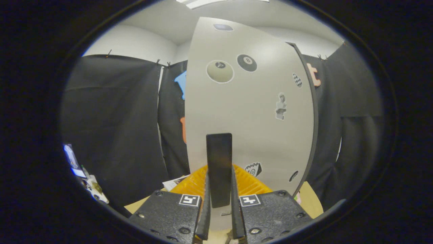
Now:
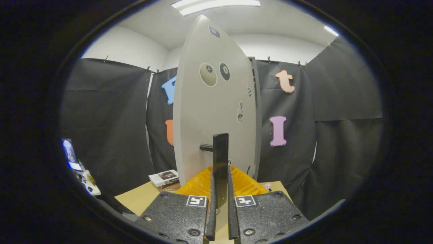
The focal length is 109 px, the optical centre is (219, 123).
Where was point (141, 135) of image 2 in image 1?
[153, 135]
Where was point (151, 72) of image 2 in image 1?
[161, 66]
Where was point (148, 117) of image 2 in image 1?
[160, 114]
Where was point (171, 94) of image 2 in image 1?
[185, 88]
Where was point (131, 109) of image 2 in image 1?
[140, 107]
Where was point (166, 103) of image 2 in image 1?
[180, 98]
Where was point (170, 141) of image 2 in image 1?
[184, 141]
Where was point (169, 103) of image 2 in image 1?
[183, 98]
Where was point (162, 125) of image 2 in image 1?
[177, 123]
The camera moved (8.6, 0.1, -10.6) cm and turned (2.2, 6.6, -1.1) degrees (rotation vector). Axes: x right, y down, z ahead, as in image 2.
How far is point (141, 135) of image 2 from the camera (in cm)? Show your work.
Match in image 1: (153, 135)
Lens distortion: too large to triangulate
Depth by eye ≈ 94.0 cm
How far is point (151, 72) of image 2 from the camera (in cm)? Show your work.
Match in image 1: (161, 66)
Lens distortion: too large to triangulate
Depth by eye ≈ 99.4 cm
